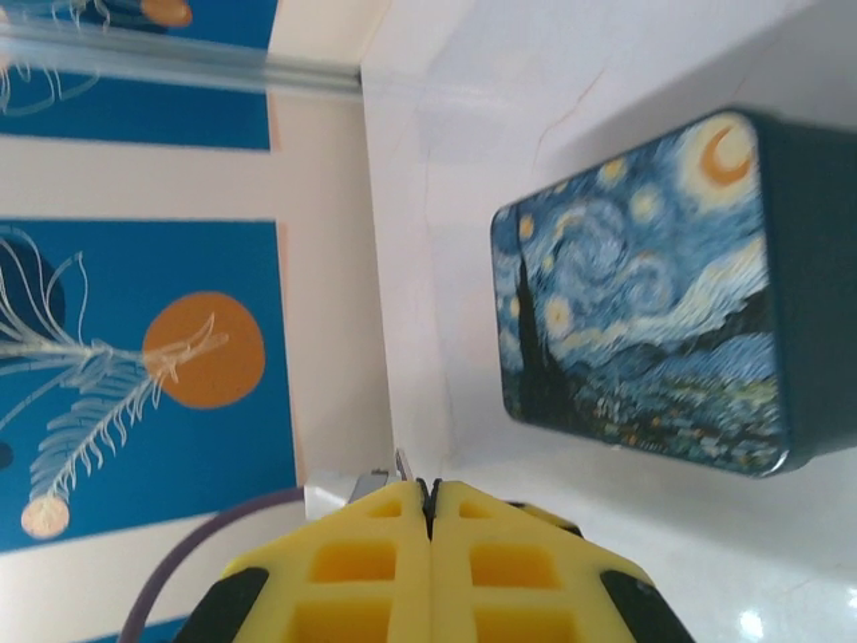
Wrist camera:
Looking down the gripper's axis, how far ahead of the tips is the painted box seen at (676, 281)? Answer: The forward offset of the painted box seen at (676, 281) from the gripper's fingertips along the approach axis is 12 centimeters.
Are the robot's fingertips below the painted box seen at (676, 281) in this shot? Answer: Yes.
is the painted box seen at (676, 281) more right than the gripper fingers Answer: yes
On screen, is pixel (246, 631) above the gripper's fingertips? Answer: No.
